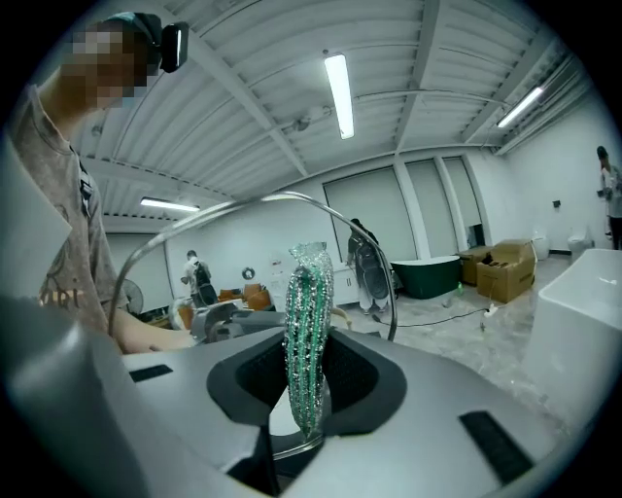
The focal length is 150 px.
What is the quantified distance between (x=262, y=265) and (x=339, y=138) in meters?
3.169

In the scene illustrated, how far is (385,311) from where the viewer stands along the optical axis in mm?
2154

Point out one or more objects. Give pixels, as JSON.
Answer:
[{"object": "green glittery scrub sponge", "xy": [308, 332]}]

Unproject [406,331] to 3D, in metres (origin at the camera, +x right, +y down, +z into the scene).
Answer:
(1.162, 0.933, 1.464)

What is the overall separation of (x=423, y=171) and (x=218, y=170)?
422.9 centimetres

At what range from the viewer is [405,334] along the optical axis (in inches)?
55.94

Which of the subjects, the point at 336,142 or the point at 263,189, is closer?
the point at 336,142

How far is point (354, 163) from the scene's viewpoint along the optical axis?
2.832 m

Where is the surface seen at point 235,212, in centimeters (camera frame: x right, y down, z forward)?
(-205.0, -113.7, 368.1)

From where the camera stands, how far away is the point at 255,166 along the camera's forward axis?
2.472m

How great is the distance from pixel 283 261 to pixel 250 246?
1.002 metres

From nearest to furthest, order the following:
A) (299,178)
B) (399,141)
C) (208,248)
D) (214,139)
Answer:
(214,139) < (399,141) < (299,178) < (208,248)

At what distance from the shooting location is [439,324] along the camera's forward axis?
51.58 inches

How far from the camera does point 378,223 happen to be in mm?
2894

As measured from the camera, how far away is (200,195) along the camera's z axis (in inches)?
99.54

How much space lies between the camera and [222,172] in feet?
7.667

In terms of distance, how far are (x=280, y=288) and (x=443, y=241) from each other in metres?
3.738

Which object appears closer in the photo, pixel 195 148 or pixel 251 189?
pixel 195 148
